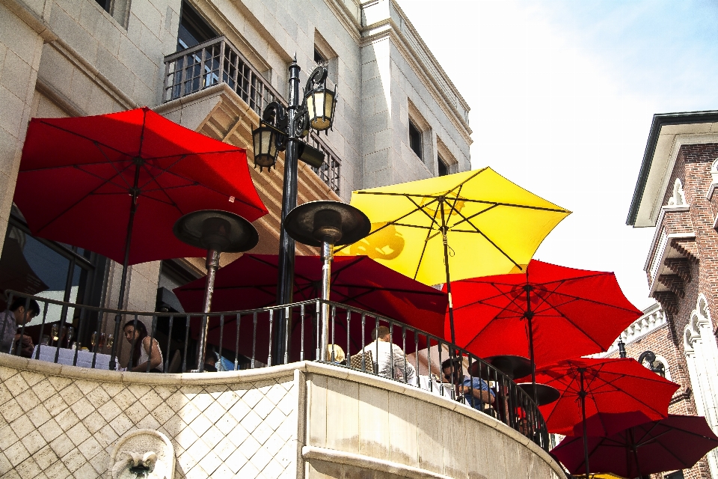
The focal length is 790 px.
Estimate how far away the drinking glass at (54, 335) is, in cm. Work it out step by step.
Edge pixels: (55, 323), (54, 346)
Physical size ~ 27.4 cm
Apparent size = sqrt((55 - 54)**2 + (346 - 323)**2) = 23 px
Distance from the camera = focal length * physical size / apparent size = 790 * 27.4 / 23 = 941.1 cm
